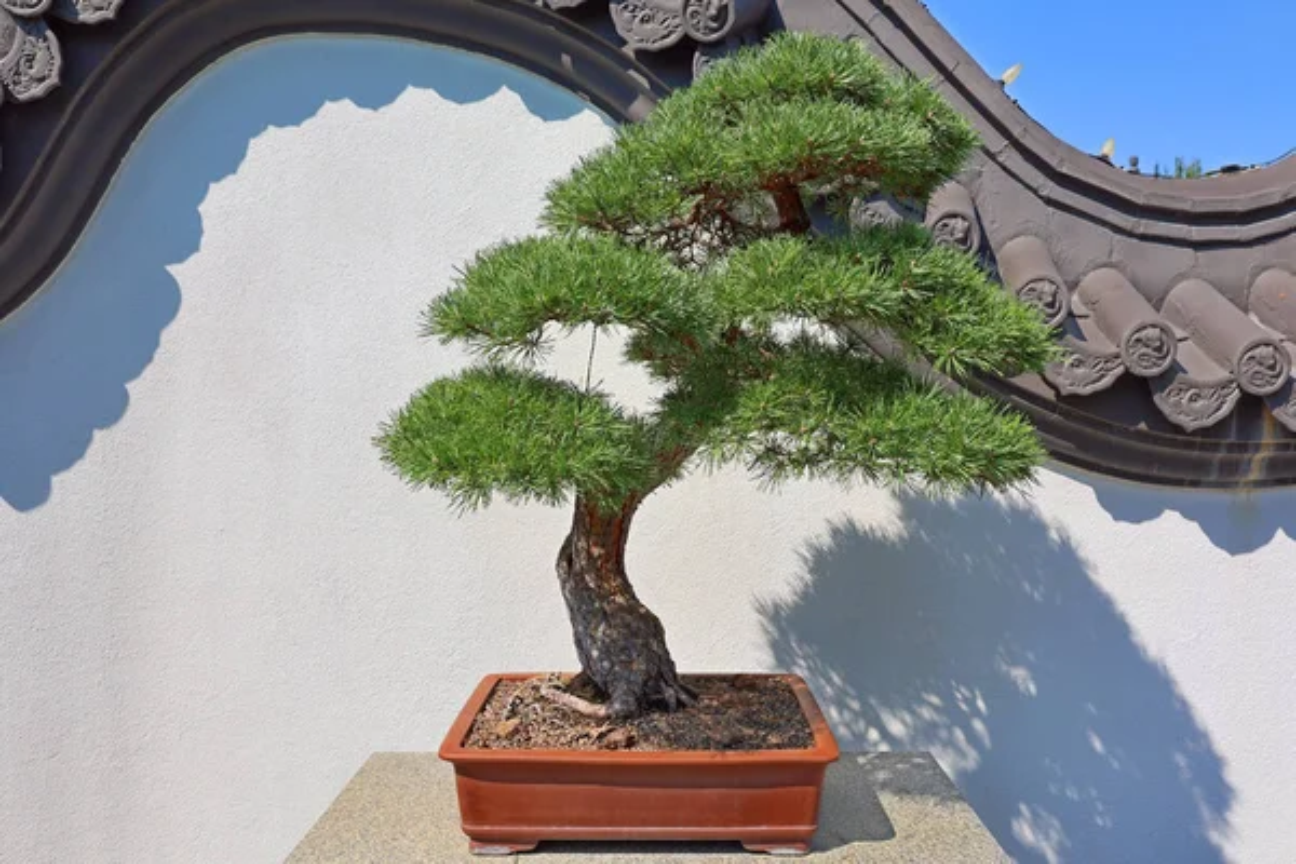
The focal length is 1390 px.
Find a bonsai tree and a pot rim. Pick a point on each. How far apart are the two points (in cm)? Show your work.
Bonsai tree: pixel (722, 327), depth ~ 208.2 cm
Pot rim: pixel (605, 759), depth ~ 209.5 cm
Offset in the image plane ~ 67.1 cm
Depth offset = 209.5 - 208.2 = 1.3 cm
Total distance = sqrt(offset in the image plane**2 + depth offset**2) = sqrt(67.1**2 + 1.3**2) = 67.1 cm
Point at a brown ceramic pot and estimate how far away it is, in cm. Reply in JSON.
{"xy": [640, 791], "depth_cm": 212.0}
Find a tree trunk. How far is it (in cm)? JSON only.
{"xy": [614, 616], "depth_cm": 227.3}
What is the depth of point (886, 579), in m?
2.794
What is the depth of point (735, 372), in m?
2.119
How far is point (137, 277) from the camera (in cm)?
280.3
